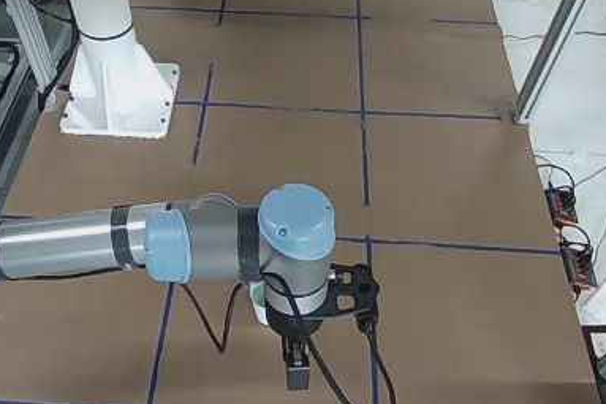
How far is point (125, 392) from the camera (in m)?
1.044
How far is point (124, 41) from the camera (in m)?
1.305
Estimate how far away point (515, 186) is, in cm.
132.0
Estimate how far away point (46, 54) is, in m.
1.388
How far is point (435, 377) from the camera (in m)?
1.062
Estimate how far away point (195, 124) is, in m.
1.439
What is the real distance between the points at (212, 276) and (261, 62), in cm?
111.8
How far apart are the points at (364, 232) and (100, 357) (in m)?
0.596
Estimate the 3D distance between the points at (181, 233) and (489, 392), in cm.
72.6
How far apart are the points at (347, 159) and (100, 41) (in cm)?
61.3
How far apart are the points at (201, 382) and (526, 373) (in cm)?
59.1
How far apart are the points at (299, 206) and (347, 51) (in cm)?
117.1
